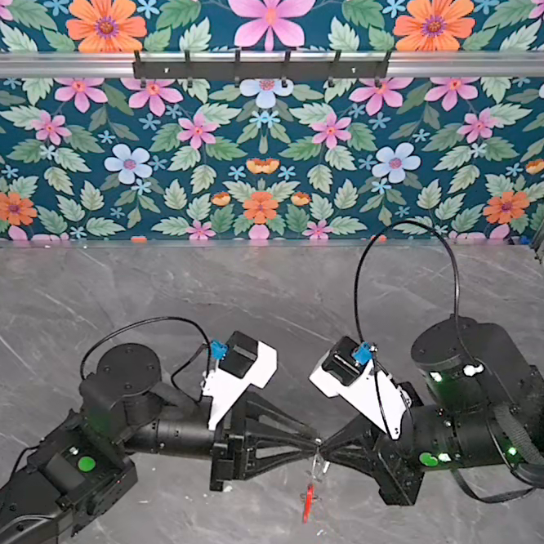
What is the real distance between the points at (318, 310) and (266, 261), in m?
0.160
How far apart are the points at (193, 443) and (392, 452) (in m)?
0.185
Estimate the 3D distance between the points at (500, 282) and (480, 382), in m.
0.805
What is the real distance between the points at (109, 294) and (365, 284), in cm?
49.8
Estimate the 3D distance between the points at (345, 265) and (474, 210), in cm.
28.4
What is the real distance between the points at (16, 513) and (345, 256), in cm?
87.5
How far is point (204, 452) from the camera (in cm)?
58.0
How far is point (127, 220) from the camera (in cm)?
122.5
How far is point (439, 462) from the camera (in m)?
0.508
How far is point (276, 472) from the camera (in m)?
0.593
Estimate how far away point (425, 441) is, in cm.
50.9
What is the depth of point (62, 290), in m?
1.160
